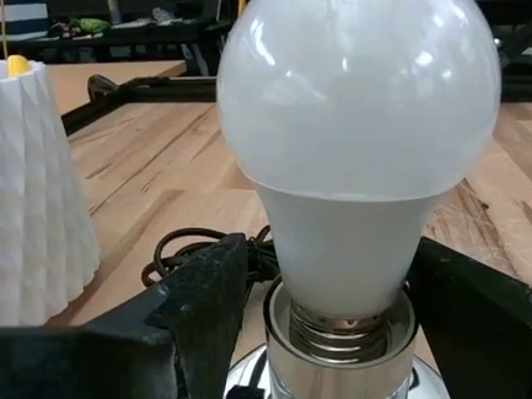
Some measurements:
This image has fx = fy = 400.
After flipping this image so left swaps with right, is the pale lightbulb located at (359, 92) on the right or left?
A) left B) right
Answer: A
If the camera's far clipping plane were pulled steadily inward, which of the pale lightbulb located at (359, 92) or the metal socket located at (334, 378) would get clipped first?
A) the pale lightbulb B) the metal socket
Answer: B
Trimming the image from the top edge downward, which of the metal socket located at (334, 378) or the pale lightbulb located at (359, 92) stays visible longer?
A) the metal socket B) the pale lightbulb
Answer: A
